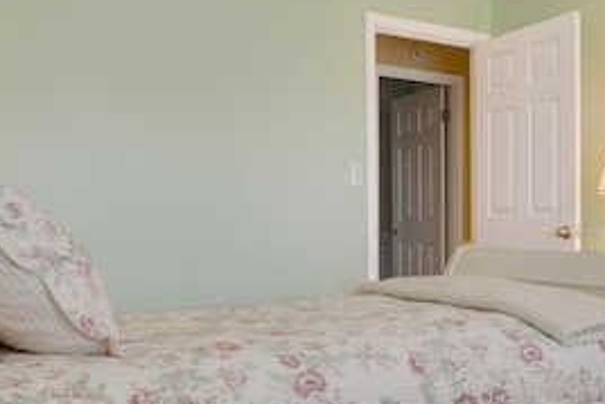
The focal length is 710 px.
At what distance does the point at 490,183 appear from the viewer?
13.8ft

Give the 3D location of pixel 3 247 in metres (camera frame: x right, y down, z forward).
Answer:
(-0.54, 0.08, 1.31)

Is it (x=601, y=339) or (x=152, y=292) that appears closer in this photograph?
(x=601, y=339)

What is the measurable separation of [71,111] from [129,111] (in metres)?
0.26

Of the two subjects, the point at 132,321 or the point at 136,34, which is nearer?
the point at 132,321

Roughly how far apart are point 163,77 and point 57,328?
2264 mm

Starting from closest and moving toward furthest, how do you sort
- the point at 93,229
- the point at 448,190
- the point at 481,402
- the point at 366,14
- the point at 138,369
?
the point at 138,369 < the point at 481,402 < the point at 93,229 < the point at 366,14 < the point at 448,190

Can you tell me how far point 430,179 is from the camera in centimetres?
549

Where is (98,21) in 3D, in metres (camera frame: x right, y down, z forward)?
(-0.92, -0.82, 3.32)

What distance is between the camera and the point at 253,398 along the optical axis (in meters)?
1.30

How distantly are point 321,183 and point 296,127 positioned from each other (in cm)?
33

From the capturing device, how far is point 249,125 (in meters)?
3.65

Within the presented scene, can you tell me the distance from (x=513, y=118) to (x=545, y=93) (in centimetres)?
27

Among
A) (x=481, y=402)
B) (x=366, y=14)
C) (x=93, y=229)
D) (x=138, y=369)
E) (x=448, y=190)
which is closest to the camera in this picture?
(x=138, y=369)

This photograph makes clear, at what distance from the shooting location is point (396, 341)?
155 centimetres

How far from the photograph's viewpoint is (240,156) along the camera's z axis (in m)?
3.62

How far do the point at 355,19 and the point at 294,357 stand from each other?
115 inches

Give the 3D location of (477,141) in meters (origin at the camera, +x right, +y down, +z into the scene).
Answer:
(1.08, -0.37, 4.31)

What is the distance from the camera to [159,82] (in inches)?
135

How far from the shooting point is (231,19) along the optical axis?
363cm

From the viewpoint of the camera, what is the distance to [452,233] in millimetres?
5122

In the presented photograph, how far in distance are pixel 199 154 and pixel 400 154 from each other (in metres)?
2.74

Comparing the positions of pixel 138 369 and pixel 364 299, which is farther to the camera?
pixel 364 299
